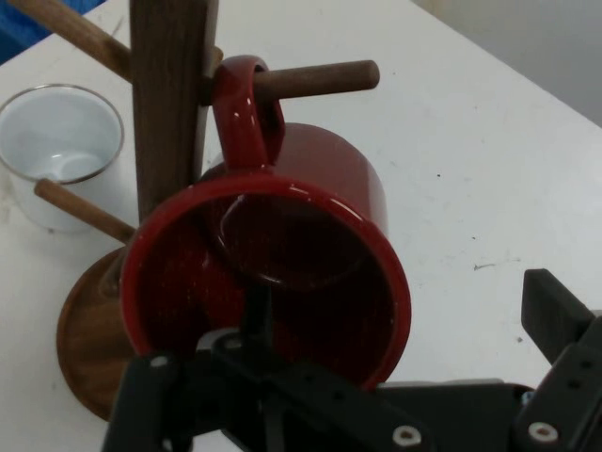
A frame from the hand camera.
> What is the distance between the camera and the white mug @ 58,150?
48.8 cm
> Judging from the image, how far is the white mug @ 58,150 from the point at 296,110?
22.8 cm
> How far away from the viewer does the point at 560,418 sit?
9.7 cm
